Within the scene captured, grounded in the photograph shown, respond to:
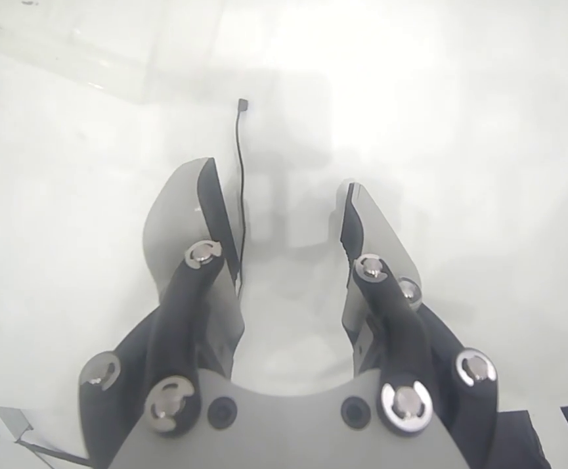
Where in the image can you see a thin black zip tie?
(242, 106)

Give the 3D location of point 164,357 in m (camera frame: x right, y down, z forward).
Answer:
(-0.025, 0.025, 0.068)

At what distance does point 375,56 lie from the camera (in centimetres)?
9.7

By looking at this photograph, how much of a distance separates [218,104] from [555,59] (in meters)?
0.12

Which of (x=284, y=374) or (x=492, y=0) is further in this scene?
(x=284, y=374)

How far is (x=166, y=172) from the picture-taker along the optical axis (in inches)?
4.55

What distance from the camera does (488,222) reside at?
118 millimetres

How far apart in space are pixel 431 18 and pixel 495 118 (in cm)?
4.1

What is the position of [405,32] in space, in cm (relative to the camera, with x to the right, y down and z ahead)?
(4.0, -6.6, 9.3)

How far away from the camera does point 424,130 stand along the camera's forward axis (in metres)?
0.10

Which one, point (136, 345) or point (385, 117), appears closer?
point (136, 345)

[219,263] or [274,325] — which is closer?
[219,263]

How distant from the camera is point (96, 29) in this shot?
0.10 metres

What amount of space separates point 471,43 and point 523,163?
48 mm

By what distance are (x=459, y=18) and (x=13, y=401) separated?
26.0 cm

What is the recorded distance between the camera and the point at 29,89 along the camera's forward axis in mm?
106

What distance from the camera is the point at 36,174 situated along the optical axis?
4.65 inches

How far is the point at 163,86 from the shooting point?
10.4 cm
